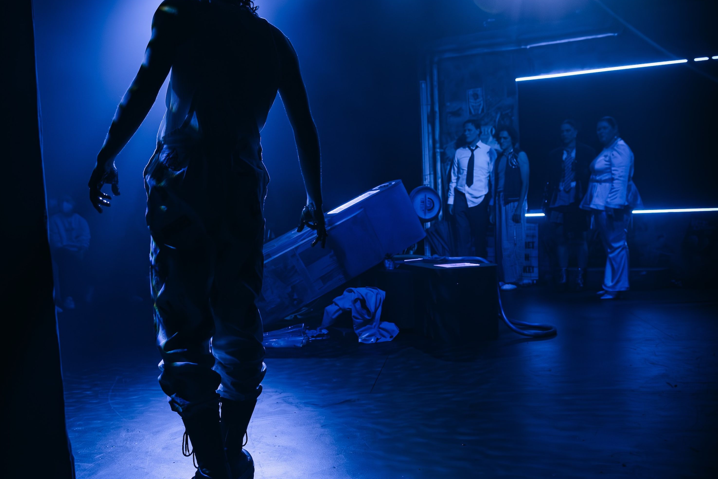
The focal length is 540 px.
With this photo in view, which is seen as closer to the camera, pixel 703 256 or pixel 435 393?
pixel 435 393

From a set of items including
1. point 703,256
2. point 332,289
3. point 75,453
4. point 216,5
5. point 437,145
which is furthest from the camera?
point 437,145

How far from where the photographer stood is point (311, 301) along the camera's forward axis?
440 centimetres

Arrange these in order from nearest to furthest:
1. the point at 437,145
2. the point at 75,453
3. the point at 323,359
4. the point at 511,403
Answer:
the point at 75,453
the point at 511,403
the point at 323,359
the point at 437,145

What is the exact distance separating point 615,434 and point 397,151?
20.1 ft

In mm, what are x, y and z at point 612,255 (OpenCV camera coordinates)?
(2806, 175, 5941)

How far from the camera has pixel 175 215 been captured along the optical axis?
144cm

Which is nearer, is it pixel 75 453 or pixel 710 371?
pixel 75 453

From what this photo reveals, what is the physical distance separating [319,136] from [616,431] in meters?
6.44

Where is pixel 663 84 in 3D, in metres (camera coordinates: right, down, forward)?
(3.88, -1.98, 6.85)

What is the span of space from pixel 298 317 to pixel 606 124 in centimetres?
404

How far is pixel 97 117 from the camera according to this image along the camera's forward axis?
698 centimetres

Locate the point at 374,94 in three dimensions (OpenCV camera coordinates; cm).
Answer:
(23, -211, 788)

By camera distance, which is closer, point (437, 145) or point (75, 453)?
point (75, 453)

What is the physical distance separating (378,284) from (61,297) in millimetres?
3621

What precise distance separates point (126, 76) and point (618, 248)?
6.26 metres

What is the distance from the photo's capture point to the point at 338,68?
780 cm

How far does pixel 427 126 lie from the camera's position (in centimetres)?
790

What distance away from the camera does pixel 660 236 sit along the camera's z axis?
22.3ft

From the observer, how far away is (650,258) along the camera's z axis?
6.80 m

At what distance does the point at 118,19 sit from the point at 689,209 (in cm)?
744

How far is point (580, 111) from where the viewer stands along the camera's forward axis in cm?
722

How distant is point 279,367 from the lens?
3506 millimetres
